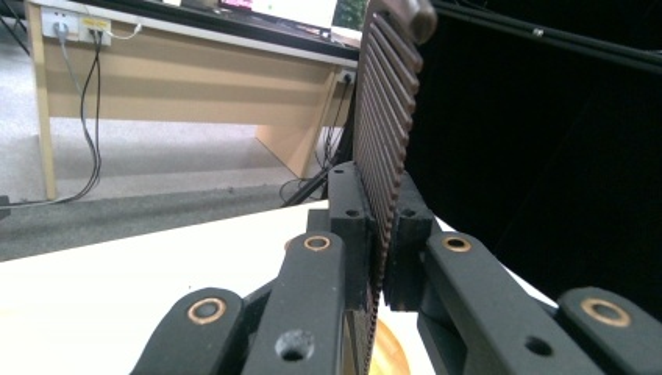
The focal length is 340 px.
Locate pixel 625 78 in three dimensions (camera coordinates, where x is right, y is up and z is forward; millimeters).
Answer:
(761, 282, 869)

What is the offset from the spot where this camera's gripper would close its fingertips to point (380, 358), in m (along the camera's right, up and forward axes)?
(0.018, -0.096, 0.083)

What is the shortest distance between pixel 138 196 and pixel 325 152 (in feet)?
3.10

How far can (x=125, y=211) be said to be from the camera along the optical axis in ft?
4.44

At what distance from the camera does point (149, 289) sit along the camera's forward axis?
30.0cm

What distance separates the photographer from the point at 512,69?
1.06 metres

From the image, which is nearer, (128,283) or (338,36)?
(128,283)

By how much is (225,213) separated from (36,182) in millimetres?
754

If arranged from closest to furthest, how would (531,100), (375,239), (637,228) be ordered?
(375,239)
(637,228)
(531,100)

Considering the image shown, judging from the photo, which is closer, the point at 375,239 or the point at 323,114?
the point at 375,239

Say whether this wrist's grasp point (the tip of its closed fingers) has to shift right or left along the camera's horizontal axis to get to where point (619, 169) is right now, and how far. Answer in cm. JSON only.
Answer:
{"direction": "right", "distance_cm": 76.2}

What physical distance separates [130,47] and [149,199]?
61.6cm

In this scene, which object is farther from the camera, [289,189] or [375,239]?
[289,189]

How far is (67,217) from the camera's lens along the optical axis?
1.24 m

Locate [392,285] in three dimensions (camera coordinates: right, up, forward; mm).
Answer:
(16, -25, 88)

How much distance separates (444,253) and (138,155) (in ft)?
6.37

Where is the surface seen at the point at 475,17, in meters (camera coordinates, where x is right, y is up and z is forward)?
(0.470, 0.553, 1.095)

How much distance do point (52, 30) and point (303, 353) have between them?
54.56 inches

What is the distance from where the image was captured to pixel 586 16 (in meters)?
0.94

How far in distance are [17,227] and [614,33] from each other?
192.3 centimetres

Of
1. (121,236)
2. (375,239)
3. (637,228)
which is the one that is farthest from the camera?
(121,236)

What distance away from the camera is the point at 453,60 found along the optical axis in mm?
1191

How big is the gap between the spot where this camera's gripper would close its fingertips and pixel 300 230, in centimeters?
34.9

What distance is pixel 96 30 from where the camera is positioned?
1085 mm

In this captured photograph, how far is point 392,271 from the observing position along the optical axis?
87mm

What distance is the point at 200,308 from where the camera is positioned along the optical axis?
61 millimetres

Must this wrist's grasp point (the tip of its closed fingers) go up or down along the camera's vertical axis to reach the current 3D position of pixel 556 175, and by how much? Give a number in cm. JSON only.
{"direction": "up", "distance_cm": 3.8}
